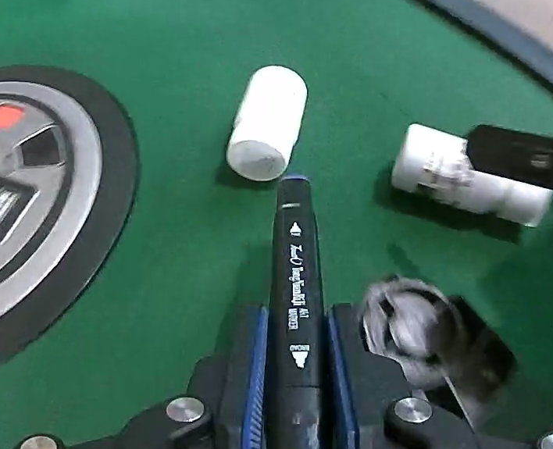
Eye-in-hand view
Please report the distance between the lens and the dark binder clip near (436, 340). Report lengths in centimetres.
17 centimetres
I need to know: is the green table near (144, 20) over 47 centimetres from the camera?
no
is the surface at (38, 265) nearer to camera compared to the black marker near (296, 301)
no
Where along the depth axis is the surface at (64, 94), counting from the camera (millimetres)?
288 millimetres
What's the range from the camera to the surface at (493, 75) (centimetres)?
33 centimetres
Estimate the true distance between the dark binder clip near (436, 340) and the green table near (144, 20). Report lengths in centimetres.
32 centimetres
